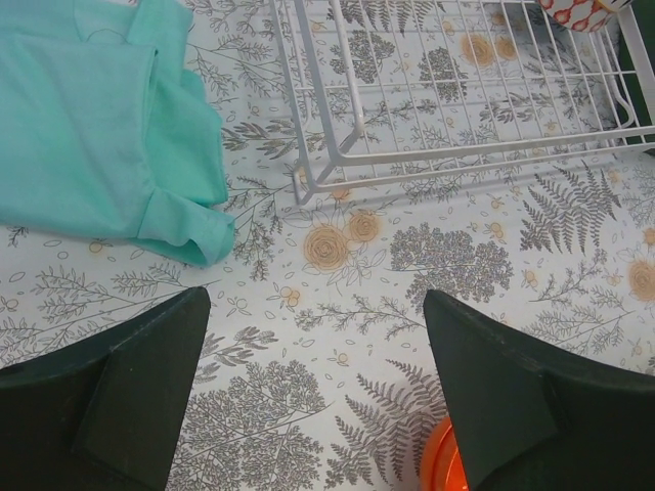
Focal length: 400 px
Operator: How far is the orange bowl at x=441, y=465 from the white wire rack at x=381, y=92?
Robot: 33 cm
